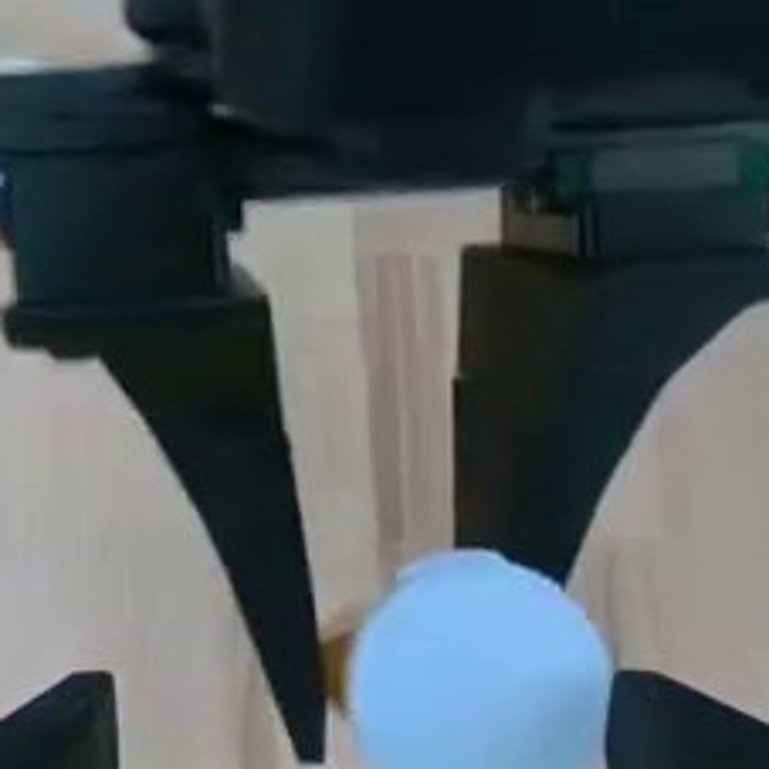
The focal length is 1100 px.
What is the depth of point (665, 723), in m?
0.09
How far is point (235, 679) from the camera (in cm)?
33.9
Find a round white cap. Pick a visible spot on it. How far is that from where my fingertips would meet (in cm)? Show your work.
Where the fingertips would meet: at (371, 727), depth ≈ 11.0 cm
Round white cap: at (482, 672), depth ≈ 10.9 cm
Forward = object depth - fingertip depth = 10.9 - 11.0 = -0.1 cm
Right of the fingertips ≈ 1.1 cm
Down from the fingertips ≈ -0.5 cm
Total distance = √(forward² + right² + down²) = √((-0.1)² + 1.1² + (-0.5)²) = 1.2 cm
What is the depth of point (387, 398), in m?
0.35
